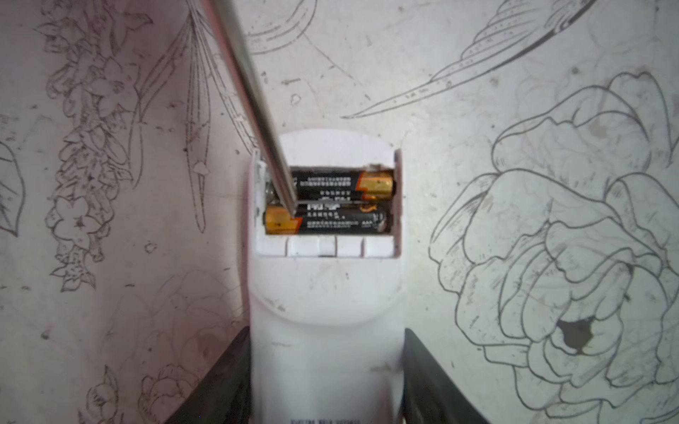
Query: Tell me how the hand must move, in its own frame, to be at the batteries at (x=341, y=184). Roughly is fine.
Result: right: 0.01 meters; up: 0.06 meters; forward: 0.02 meters
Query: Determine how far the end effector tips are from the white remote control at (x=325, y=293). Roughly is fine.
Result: 0.03 meters
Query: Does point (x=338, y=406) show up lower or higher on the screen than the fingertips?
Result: lower
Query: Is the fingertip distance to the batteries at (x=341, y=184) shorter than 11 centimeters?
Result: yep
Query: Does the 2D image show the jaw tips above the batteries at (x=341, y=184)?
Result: nope
